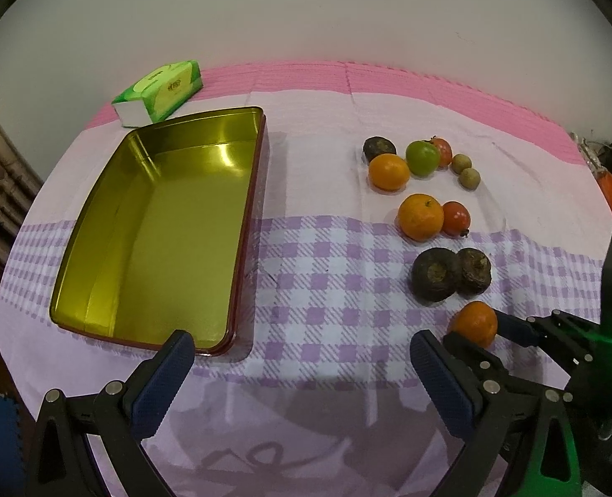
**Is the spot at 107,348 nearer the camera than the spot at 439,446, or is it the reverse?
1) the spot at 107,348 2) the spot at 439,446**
2

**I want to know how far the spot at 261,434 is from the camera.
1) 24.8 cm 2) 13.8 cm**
2

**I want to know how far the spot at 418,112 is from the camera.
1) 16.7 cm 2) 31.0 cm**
2

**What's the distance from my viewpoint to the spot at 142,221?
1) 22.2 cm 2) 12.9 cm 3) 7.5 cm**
1

